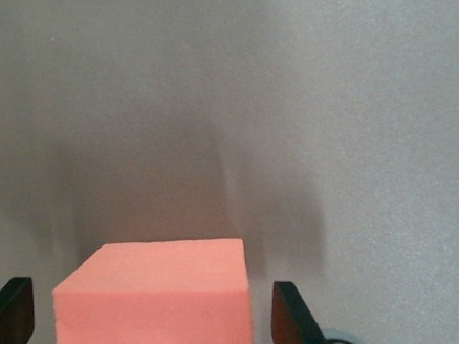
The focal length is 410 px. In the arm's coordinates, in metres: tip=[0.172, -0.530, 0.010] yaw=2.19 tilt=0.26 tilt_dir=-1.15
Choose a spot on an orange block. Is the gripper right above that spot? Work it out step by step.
Orange block: pixel (155, 332)
Where the gripper would land: (153, 301)
Error right in the picture ~ 0.015 m
Error up in the picture ~ 0.010 m, after correcting for the viewing angle (in raw pixels, the point is below the landing spot)
Picture right, in the arm's axes = (cos(yaw), sin(yaw)) = (cos(2.19), sin(2.19)) = (-0.580, 0.814)
Picture up, in the arm's axes = (-sin(yaw), cos(yaw)) = (-0.814, -0.580)
Move = error right * picture right + error up * picture up = 0.015 * (-0.580, 0.814) + 0.010 * (-0.814, -0.580) = (-0.017, 0.006) m
New position = tip + move = (0.172, -0.530) + (-0.017, 0.006) = (0.155, -0.524) m
Distance to move = sqrt((-0.017)**2 + 0.006**2) = 0.018 m
Lined up (within 0.02 m)? 0.018 < 0.02, so yes
